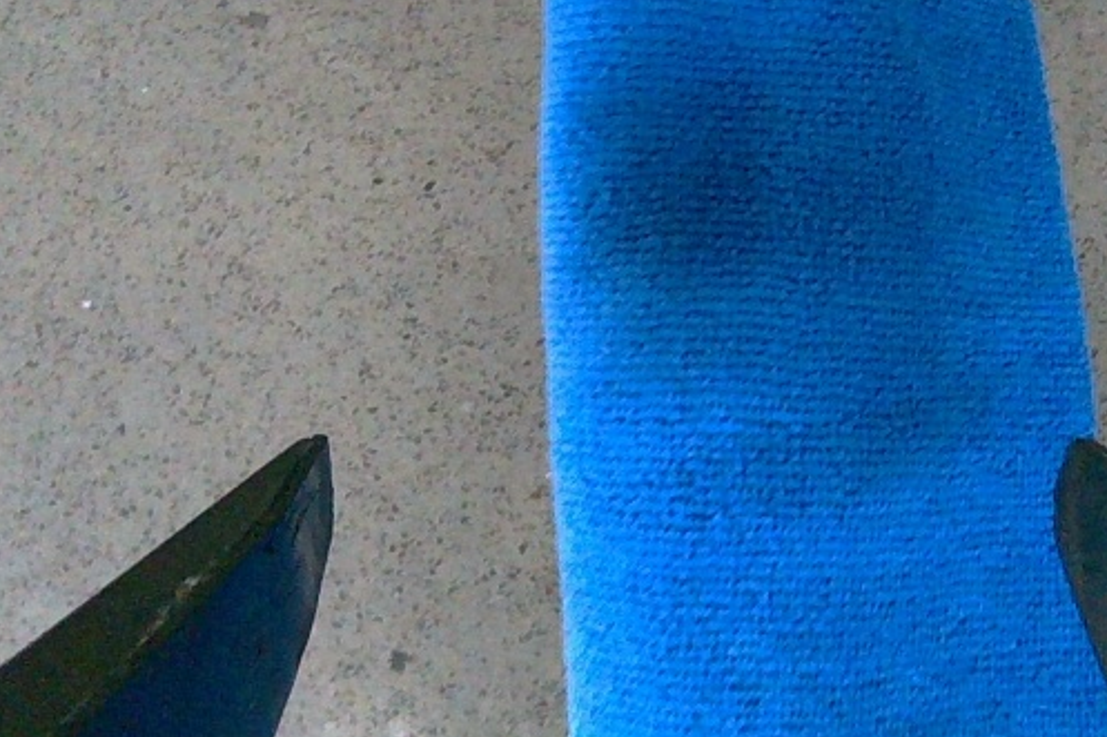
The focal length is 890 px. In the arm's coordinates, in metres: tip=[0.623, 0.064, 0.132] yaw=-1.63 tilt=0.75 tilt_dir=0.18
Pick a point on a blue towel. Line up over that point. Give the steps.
Blue towel: at (818, 361)
Where the gripper would land: (714, 471)
Offset right in the picture ≈ 0.018 m
Offset up in the picture ≈ 0.019 m
Picture right, in the arm's axes = (cos(yaw), sin(yaw)) = (cos(-1.63), sin(-1.63)) = (-0.059, -0.998)
Picture up, in the arm's axes = (-sin(yaw), cos(yaw)) = (0.998, -0.059)
Move = offset right * picture right + offset up * picture up = 0.018 * (-0.059, -0.998) + 0.019 * (0.998, -0.059) = (0.018, -0.019) m
New position = tip + move = (0.623, 0.064) + (0.018, -0.019) = (0.641, 0.045) m
Distance to move = sqrt(0.018^2 + (-0.019)^2) = 0.026 m
Lined up before moving (within 0.02 m)? 0.026 >= 0.02, so no
